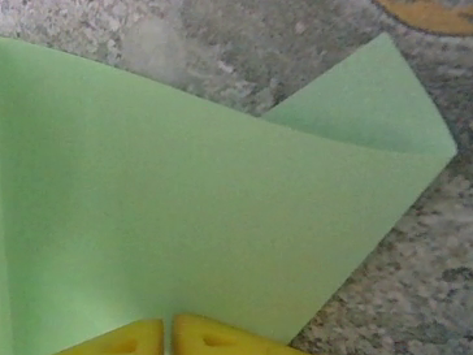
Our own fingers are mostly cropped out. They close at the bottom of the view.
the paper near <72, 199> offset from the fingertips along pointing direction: 11 millimetres.
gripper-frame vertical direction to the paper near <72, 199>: Up.
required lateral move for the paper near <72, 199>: Left.
